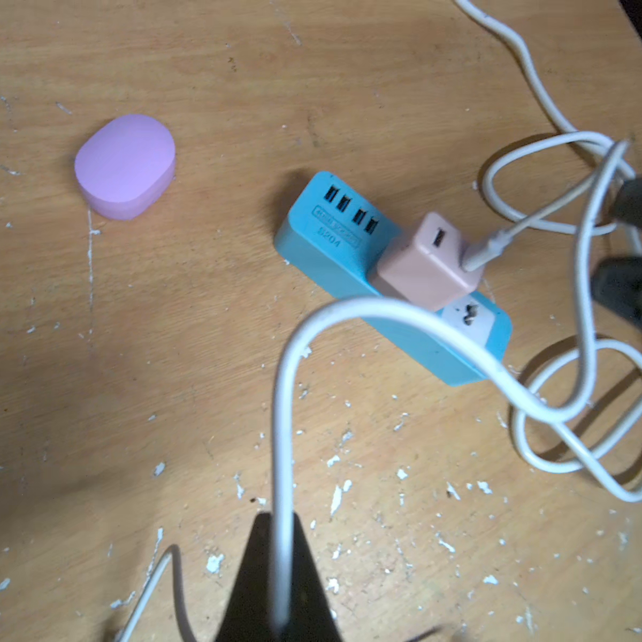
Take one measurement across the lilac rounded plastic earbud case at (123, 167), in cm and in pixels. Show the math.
True size ≈ 6.1 cm
Endpoints: (88, 203), (165, 126)
Size in the image = sqrt((165 - 88)^2 + (203 - 126)^2) = 109 px
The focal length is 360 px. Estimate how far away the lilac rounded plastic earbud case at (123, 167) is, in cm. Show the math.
Distance = focal length * true size / size in the image = 360 * 6.1 / 109 = 20.1 cm
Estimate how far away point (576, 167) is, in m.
0.343
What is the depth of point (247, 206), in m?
0.239
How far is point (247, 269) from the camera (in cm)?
22.8
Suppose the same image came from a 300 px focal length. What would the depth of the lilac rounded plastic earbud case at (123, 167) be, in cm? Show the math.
Distance = focal length * true size / size in the image = 300 * 6.1 / 109 = 16.8 cm
